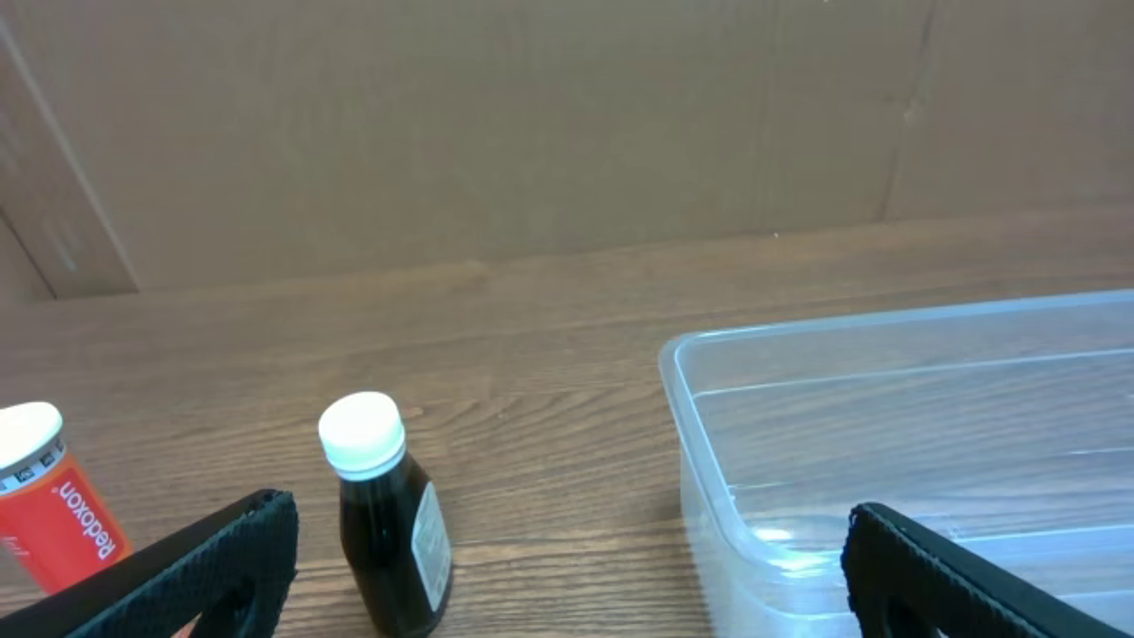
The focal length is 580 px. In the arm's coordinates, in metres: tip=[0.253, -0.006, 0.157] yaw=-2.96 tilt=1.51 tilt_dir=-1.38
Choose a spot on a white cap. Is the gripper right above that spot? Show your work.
White cap: pixel (27, 429)
Spot straight below the gripper: below the image
Gap right in the image ≈ -0.181 m
Gap up in the image ≈ 0.078 m
Image right, in the arm's axes = (cos(yaw), sin(yaw)) = (cos(-2.96), sin(-2.96)) = (-0.984, -0.181)
Image up, in the arm's axes = (-sin(yaw), cos(yaw)) = (0.181, -0.984)
Move = gap right × image right + gap up × image up = -0.181 × (-0.984, -0.181) + 0.078 × (0.181, -0.984) = (0.192, -0.044) m
Target = tip + move = (0.253, -0.006) + (0.192, -0.044) = (0.445, -0.050) m
Length of the move = √(0.192² + (-0.044)²) = 0.197 m
Lined up (within 0.02 m)? 0.197 ≥ 0.02, so no
